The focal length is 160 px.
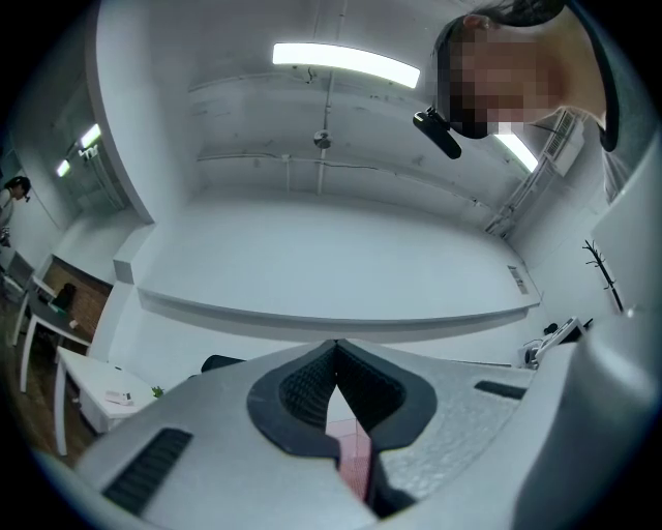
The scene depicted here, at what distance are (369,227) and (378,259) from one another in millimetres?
456

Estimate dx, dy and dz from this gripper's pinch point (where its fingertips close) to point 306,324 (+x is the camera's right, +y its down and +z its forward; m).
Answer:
(-0.202, 0.407, 1.025)

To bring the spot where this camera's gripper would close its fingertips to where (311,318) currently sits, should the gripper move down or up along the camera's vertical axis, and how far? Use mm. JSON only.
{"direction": "down", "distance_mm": 324}

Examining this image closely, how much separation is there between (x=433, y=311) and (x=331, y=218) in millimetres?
1363

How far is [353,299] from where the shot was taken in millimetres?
1157

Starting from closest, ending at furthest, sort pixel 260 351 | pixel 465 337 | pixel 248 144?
1. pixel 260 351
2. pixel 465 337
3. pixel 248 144

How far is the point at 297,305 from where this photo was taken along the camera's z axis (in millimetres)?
1064

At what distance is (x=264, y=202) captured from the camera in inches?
67.24

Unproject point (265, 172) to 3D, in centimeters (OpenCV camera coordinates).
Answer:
(-85.6, -117.8, 174.5)

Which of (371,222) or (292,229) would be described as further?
(371,222)

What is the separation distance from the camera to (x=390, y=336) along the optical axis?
45.56 inches

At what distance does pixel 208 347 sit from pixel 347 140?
2.536 m

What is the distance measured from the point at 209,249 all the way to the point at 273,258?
63.9 cm

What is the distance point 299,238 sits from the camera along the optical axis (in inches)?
56.71

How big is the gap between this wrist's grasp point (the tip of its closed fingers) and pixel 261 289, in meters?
1.125

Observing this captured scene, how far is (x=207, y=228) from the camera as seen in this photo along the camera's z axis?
1.358m

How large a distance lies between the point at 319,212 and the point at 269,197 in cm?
68.8

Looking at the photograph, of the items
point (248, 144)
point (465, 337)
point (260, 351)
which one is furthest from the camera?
point (248, 144)

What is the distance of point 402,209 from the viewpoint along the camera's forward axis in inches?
81.83

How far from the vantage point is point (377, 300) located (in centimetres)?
117.6

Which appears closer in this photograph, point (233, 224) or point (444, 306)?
point (444, 306)

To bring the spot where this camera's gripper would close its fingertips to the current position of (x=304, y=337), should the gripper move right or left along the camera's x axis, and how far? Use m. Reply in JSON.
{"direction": "left", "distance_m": 0.210}

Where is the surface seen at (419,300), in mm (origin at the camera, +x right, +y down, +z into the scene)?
(753, 317, 1229)

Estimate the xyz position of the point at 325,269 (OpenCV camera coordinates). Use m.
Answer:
(-0.056, 0.046, 1.278)

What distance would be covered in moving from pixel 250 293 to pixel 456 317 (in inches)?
70.55

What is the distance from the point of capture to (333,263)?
1.330 m

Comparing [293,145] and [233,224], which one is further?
[293,145]
